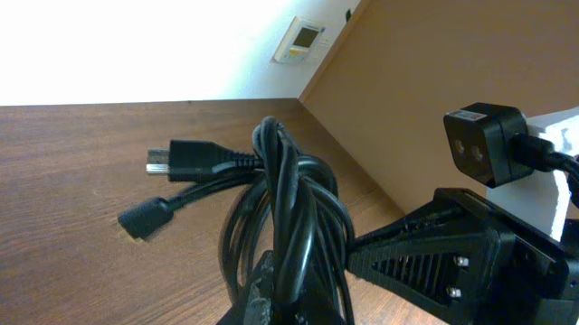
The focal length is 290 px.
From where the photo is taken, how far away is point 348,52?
91.5cm

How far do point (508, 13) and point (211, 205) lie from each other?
2.545 feet

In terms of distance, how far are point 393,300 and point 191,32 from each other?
674mm

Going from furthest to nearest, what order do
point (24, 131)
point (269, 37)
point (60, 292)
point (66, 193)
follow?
1. point (269, 37)
2. point (24, 131)
3. point (66, 193)
4. point (60, 292)

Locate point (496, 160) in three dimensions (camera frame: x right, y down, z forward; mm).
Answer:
(108, -1, 153)

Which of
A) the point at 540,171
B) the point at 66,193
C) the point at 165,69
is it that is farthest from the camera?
the point at 165,69

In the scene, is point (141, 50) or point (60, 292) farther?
point (141, 50)

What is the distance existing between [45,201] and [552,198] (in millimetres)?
524

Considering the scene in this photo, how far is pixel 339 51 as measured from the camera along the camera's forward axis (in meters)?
0.930

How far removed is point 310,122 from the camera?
969 mm

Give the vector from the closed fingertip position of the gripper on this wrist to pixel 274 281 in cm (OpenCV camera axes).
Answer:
(-0.3, -0.5, -2.4)

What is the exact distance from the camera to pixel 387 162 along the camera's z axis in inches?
35.42

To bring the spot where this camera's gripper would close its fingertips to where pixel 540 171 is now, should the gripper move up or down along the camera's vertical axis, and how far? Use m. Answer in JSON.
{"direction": "up", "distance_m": 0.030}

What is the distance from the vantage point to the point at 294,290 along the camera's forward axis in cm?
6.8

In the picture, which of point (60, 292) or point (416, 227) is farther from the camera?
point (60, 292)

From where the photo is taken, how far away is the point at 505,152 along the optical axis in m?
0.151

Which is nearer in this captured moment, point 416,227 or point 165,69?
point 416,227

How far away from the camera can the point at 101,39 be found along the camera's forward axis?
18.68 inches

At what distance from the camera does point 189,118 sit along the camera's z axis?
26.08 inches

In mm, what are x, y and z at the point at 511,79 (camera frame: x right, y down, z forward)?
(517, -195, 679)

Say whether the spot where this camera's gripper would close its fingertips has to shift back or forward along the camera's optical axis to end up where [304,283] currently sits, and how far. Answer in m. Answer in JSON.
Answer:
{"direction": "back", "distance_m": 0.024}

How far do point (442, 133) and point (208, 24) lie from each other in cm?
64.2

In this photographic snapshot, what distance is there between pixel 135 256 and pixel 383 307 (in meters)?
0.457

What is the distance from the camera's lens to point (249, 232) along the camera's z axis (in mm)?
141

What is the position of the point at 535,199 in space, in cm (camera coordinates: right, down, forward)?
(13.1, 2.0, 15.5)

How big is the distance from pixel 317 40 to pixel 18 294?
81.3cm

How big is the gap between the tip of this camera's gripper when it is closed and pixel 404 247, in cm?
10.2
